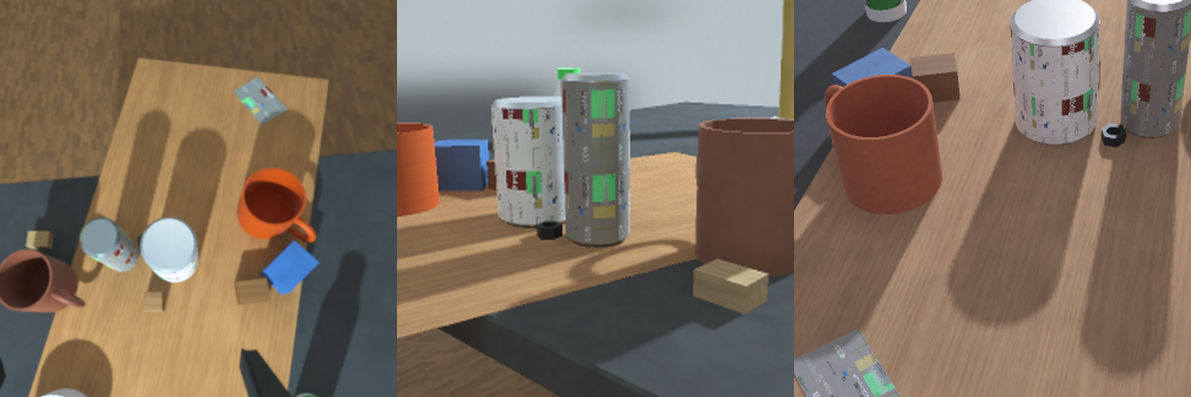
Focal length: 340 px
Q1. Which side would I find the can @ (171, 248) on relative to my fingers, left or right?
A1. right

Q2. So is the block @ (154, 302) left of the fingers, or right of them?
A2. right

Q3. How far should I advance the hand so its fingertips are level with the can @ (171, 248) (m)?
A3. approx. 0.286 m

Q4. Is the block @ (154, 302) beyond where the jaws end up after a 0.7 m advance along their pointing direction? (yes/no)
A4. no

